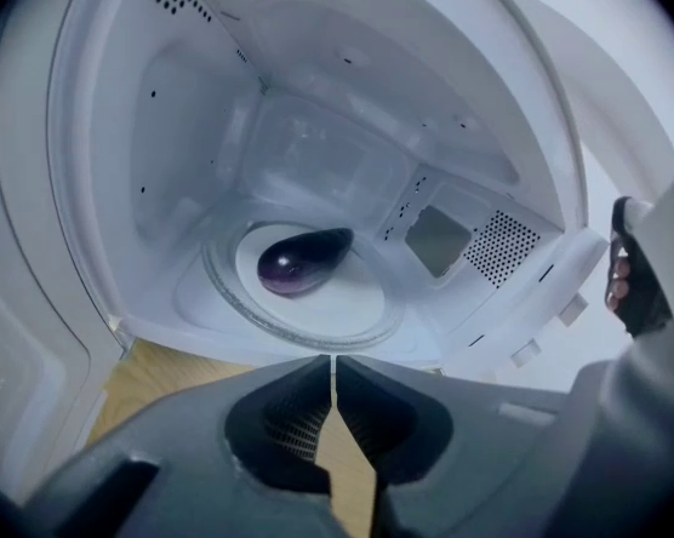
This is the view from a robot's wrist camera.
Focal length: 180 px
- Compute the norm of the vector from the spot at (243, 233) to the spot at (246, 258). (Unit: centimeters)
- 4.5 centimeters
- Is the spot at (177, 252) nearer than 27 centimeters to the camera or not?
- yep
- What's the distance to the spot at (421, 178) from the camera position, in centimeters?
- 27.8 centimeters
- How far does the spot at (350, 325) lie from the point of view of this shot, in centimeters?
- 16.7 centimeters
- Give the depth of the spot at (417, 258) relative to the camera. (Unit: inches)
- 10.1 inches
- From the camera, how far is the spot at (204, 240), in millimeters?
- 153 millimeters
